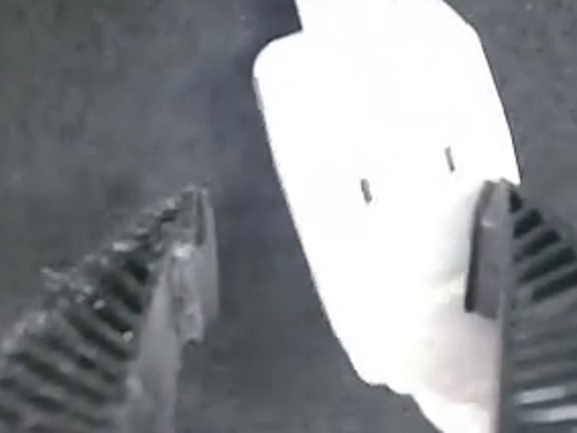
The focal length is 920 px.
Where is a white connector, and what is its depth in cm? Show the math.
Position in the image: (378, 98)
Edges: (302, 248), (516, 176)
Apparent size = sqrt((516 - 302)**2 + (248 - 176)**2) = 226 px
Actual size ~ 3.0 cm
Depth = focal length * actual size / apparent size = 920 * 3.0 / 226 = 12.2 cm
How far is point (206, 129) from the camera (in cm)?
13.6
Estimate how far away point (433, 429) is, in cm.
16.5
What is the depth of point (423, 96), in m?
0.117
